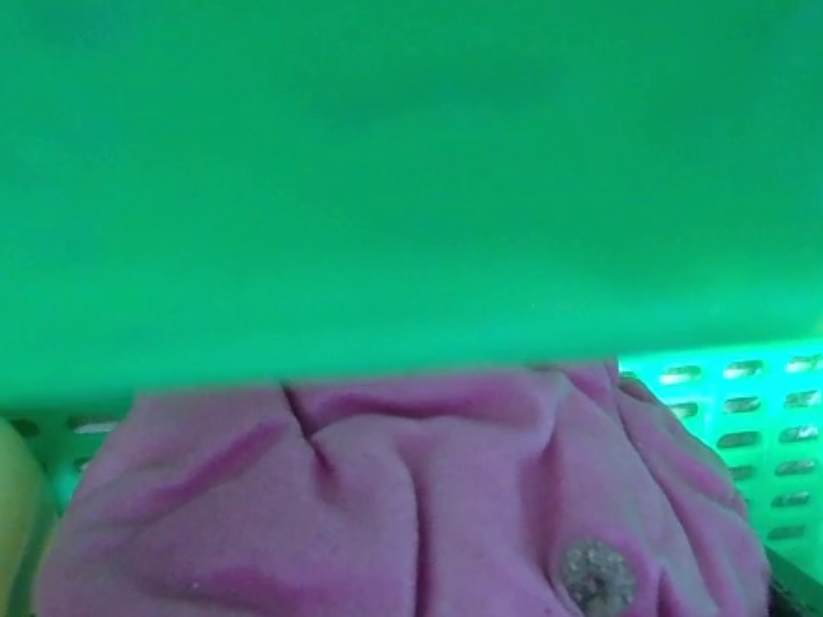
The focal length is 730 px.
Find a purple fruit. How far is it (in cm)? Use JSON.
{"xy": [396, 589], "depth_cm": 6.9}
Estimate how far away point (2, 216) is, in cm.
10.1
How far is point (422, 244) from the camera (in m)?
0.111
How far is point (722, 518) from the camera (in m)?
0.087
